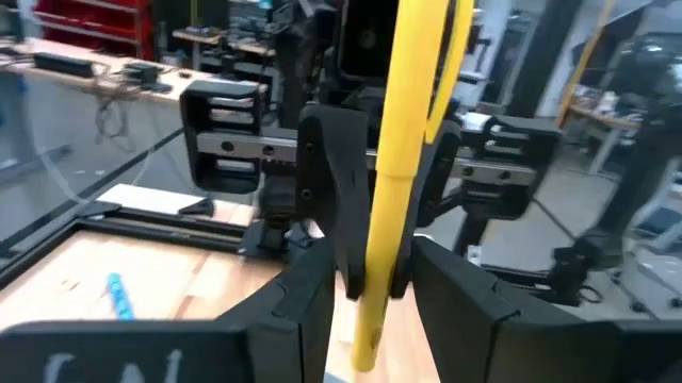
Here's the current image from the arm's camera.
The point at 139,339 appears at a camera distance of 0.04m.
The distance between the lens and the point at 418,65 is 0.08m.
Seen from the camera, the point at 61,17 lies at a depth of 3.92m.
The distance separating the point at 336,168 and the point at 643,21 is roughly 5.54m.
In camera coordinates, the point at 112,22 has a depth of 3.92m.
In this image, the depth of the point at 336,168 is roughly 0.14m.
